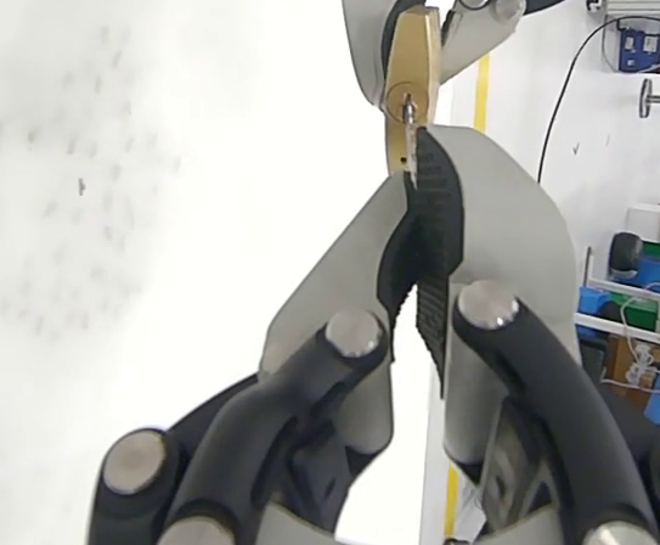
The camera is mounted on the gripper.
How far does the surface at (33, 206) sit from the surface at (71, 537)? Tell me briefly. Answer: Best guess: 17.7 centimeters.
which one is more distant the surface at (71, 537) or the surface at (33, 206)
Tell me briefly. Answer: The farther one is the surface at (71, 537).
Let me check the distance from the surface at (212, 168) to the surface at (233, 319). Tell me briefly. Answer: Looks like 9.8 centimeters.
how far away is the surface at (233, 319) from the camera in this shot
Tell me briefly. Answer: Looks like 37.8 centimeters.
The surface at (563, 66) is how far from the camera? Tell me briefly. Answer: Depth: 255.4 centimeters.
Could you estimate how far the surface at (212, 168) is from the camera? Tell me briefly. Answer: Estimated at 33.4 centimeters.
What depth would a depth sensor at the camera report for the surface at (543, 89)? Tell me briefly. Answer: The surface at (543, 89) sits about 242.6 centimeters away.
